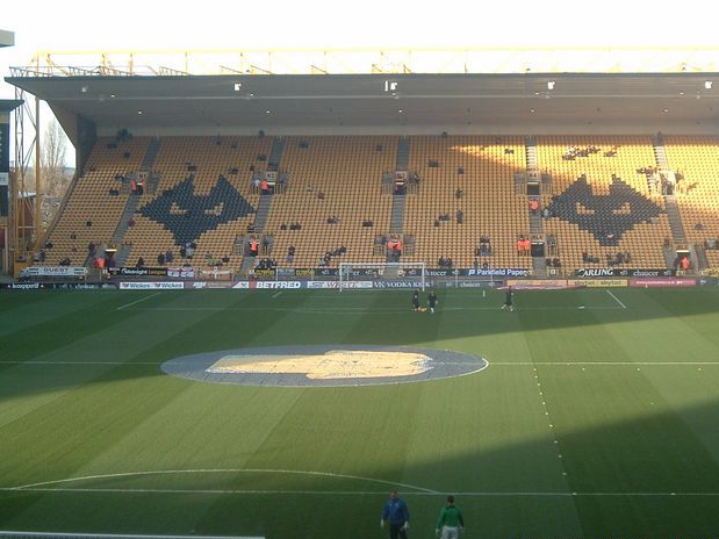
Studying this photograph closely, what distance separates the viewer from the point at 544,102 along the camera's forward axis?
5962cm

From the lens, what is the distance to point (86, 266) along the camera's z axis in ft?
189

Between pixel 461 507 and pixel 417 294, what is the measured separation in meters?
27.4

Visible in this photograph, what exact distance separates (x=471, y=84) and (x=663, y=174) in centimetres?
1435

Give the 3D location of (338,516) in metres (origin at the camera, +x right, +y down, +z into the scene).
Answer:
(-0.36, 4.26, 17.44)

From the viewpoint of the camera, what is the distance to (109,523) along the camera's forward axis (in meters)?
17.2

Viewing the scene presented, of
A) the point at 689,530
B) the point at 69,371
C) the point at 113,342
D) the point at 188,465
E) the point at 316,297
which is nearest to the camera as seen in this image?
the point at 689,530

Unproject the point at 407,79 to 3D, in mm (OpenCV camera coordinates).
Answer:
(2628, -10476, 55458)

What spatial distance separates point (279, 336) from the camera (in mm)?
37374

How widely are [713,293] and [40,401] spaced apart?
33777 millimetres

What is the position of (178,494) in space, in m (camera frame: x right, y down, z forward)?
(-3.31, 4.11, 18.59)

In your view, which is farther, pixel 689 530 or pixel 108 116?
pixel 108 116

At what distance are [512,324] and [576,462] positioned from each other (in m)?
19.2

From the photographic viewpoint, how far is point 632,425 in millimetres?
22965

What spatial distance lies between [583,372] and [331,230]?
31662 mm

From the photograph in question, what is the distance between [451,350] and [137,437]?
13700 mm

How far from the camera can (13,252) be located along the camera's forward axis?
57.9m

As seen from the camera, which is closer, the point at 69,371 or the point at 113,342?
the point at 69,371

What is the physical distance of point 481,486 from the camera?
18.8 meters

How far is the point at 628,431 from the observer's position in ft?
73.6

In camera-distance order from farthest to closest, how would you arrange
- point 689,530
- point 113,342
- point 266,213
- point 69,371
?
1. point 266,213
2. point 113,342
3. point 69,371
4. point 689,530

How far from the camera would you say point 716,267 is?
54.4 metres
